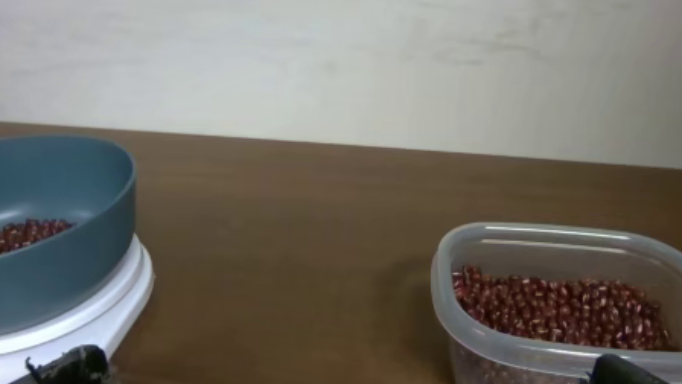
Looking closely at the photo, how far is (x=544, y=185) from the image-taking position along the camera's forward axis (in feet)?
1.787

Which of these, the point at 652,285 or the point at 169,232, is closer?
the point at 652,285

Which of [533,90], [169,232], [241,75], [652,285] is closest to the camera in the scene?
[652,285]

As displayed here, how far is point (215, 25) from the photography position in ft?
1.921

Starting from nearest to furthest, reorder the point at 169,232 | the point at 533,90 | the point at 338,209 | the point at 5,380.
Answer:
the point at 5,380
the point at 169,232
the point at 338,209
the point at 533,90

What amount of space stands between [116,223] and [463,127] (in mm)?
426

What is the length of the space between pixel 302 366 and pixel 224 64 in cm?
41.1

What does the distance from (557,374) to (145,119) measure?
0.588m

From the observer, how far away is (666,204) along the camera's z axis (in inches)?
20.09

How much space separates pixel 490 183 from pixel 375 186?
0.130 metres

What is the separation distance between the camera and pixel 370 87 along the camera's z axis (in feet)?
1.954

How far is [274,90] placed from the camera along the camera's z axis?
0.614m

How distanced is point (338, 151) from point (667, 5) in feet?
1.282

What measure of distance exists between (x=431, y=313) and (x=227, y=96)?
39.7 centimetres

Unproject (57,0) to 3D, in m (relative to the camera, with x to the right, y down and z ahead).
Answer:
(-0.340, -0.229, 0.597)

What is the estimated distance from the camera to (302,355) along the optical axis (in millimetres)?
326

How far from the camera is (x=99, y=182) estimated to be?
0.378 m

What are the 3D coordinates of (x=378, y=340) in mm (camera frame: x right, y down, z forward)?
(26, 102, 338)

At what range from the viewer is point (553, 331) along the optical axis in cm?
28.9

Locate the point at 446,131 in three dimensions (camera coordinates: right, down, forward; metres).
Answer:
(0.131, -0.074, 0.609)

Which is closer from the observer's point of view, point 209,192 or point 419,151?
point 209,192

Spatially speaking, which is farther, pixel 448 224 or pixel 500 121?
pixel 500 121

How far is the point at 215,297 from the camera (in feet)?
1.227
